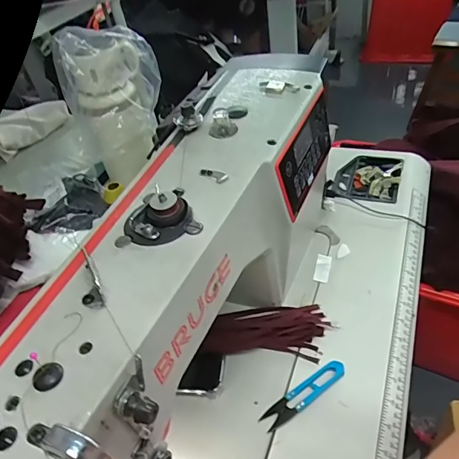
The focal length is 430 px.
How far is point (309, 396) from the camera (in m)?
0.433
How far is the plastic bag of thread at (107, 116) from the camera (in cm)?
59.2
